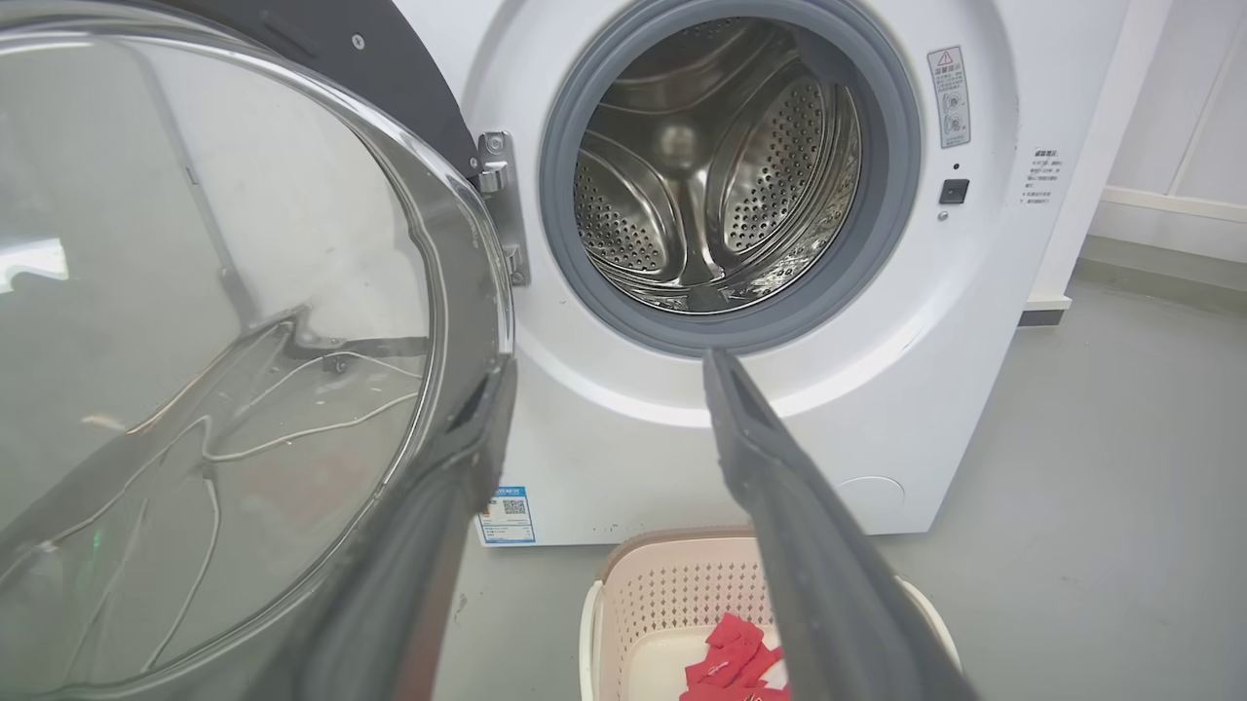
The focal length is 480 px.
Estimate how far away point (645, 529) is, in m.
0.629
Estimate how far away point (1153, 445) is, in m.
0.777
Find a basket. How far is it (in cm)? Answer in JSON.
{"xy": [682, 577], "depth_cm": 53.7}
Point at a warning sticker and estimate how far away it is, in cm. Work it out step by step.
Location: (946, 64)
Edges: (944, 49), (958, 144)
Apparent span = √((958 − 944)² + (144 − 49)²) = 96 px
Actual span ≈ 7.9 cm
Depth = focal length × actual span ÷ apparent span = 480 × 7.9 ÷ 96 = 39.5 cm
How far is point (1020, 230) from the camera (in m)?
0.425
